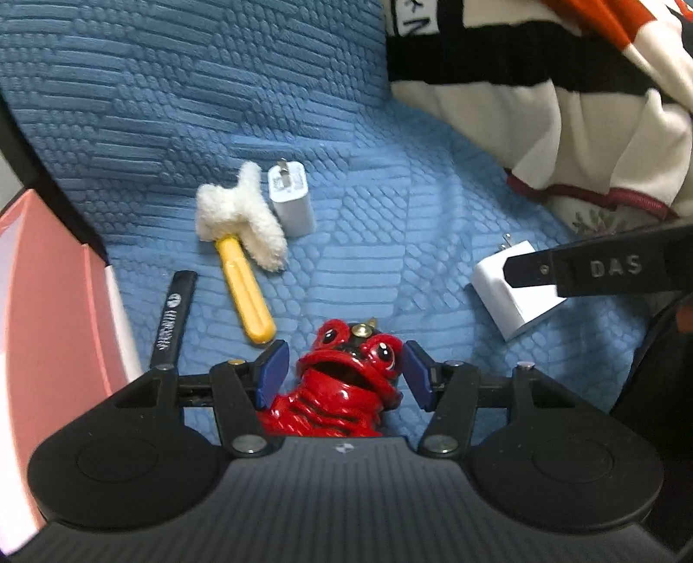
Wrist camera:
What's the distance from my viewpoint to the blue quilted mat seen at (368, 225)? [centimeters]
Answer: The camera is 26.5 cm from the blue quilted mat seen at (368, 225).
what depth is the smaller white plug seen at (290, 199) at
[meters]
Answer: 0.232 m.
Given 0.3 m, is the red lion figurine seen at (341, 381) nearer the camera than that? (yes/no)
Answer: yes
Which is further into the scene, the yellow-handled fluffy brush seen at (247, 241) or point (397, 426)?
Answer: the yellow-handled fluffy brush seen at (247, 241)
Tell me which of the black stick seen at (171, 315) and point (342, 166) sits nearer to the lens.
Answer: The black stick seen at (171, 315), it seems.
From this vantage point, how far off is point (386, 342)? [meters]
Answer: The depth is 0.156 m.
